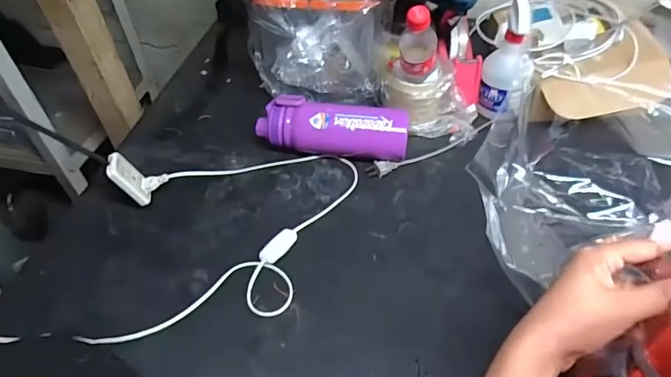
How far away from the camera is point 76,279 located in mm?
576

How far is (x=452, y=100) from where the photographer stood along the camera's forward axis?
732 millimetres

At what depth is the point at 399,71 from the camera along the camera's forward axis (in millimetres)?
696

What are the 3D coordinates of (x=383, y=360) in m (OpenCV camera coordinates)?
(0.053, 0.192, 0.507)

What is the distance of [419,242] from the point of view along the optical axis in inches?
23.92

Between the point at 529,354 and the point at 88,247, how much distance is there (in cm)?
56.1

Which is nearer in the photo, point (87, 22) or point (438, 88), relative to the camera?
point (438, 88)

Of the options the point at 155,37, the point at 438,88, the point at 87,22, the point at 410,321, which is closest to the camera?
the point at 410,321

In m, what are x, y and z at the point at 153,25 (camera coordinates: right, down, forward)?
(-0.516, -0.463, 1.291)

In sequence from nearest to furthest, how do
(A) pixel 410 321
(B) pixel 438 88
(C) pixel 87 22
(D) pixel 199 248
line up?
(A) pixel 410 321, (D) pixel 199 248, (B) pixel 438 88, (C) pixel 87 22

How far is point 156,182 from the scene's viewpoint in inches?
25.83

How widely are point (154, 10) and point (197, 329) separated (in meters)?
1.05

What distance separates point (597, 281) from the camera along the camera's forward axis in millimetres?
315

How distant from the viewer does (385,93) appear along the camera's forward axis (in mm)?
717

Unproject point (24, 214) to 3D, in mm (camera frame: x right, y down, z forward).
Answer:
(-968, 81, 1418)

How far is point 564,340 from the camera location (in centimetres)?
30.1

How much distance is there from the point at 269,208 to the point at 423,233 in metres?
0.22

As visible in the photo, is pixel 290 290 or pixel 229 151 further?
pixel 229 151

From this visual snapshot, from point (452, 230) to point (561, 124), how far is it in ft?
0.83

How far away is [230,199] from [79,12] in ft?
1.54

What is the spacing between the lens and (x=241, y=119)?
78.4cm

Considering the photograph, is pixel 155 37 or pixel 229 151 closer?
pixel 229 151

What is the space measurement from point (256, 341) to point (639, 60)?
70.0 cm
